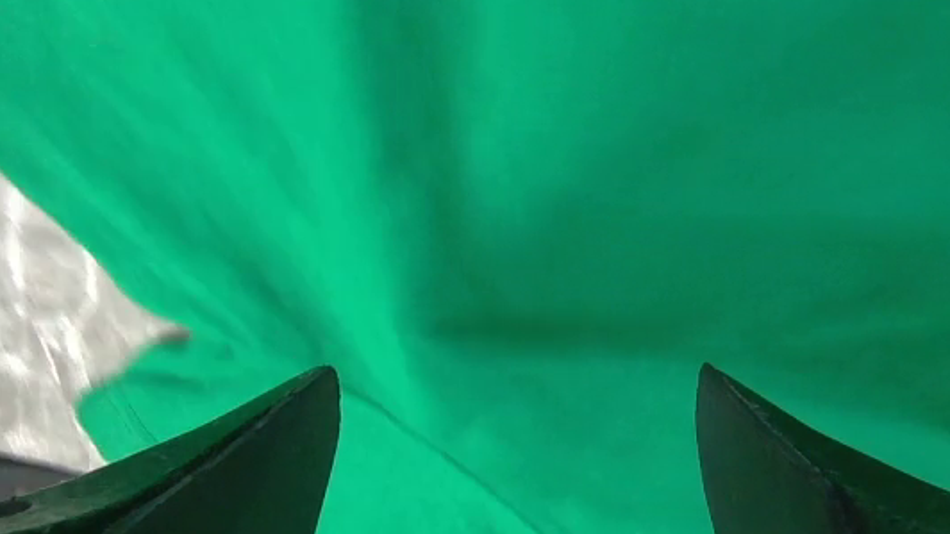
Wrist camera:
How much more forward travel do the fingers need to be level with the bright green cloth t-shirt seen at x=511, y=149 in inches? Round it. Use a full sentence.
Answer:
In the gripper's forward direction, the gap from the tips to the bright green cloth t-shirt seen at x=511, y=149 measures 2 inches.
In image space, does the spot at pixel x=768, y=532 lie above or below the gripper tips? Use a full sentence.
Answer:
The spot at pixel x=768, y=532 appears below the gripper tips in the photo.
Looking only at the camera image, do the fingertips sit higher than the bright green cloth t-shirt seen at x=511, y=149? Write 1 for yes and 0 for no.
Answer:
0.
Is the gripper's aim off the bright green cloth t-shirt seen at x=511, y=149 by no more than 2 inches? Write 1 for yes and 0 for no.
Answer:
1
